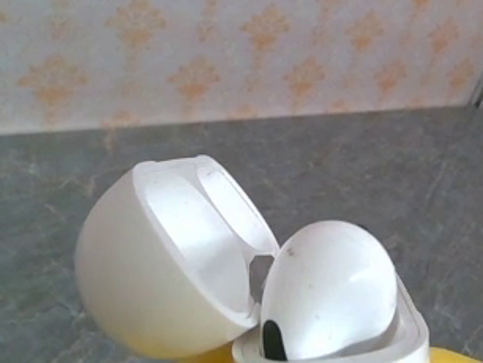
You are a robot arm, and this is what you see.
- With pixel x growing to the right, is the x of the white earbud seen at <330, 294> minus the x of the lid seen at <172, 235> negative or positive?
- Positive
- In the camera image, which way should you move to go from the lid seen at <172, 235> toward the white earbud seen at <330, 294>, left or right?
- Right
